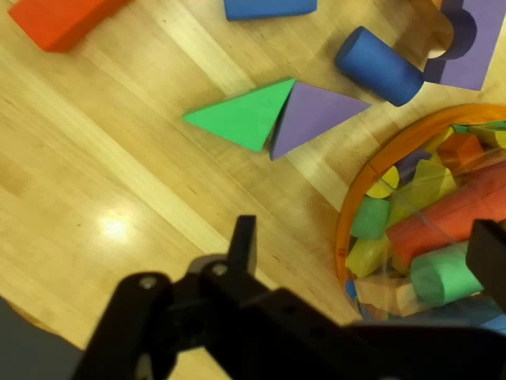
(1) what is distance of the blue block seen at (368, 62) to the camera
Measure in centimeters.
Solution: Approximately 33.5 centimeters
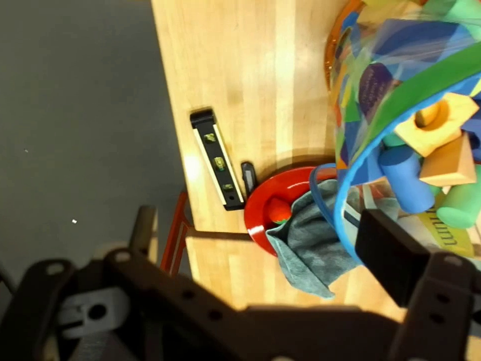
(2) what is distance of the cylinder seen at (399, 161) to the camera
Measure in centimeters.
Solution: Approximately 42.4 centimeters
